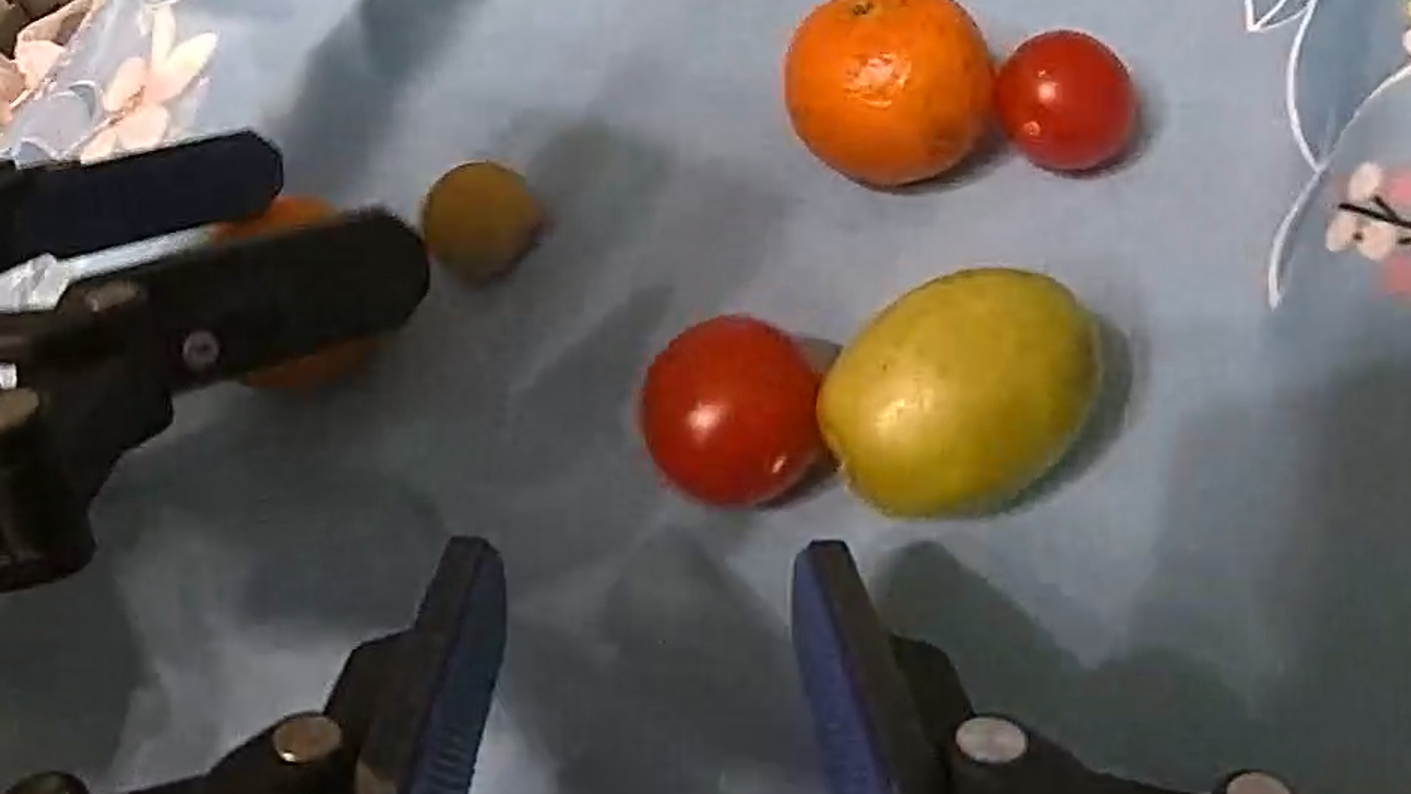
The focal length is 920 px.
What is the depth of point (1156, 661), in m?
0.11
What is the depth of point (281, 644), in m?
0.17
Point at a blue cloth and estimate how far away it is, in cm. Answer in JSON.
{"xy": [1369, 535], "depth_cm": 9.4}
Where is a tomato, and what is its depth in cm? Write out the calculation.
Location: (731, 393)
Endpoints: (726, 317), (734, 505)
Size in pixels = √((734 − 726)² + (505 − 317)²) = 188 px
True size ≈ 3.0 cm
Depth = focal length × true size ÷ size in pixels = 920 × 3.0 ÷ 188 = 14.7 cm
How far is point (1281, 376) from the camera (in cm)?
12.4
